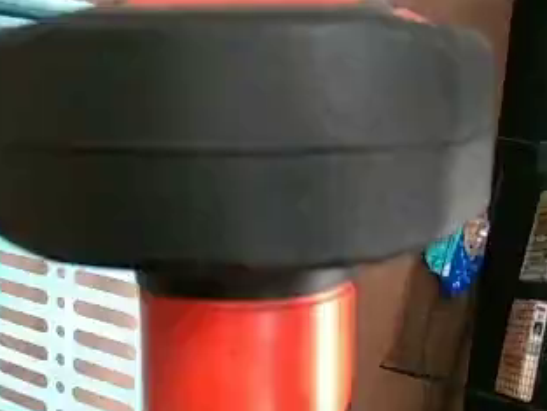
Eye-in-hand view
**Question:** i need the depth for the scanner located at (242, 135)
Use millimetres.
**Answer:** 74 mm

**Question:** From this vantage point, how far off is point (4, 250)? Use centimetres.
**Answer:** 46.5 cm

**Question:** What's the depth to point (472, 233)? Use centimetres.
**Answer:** 115.1 cm

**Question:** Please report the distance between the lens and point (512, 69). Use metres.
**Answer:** 1.259 m

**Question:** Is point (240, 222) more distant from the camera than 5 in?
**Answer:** no

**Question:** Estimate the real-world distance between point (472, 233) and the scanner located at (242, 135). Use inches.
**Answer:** 44.6 in

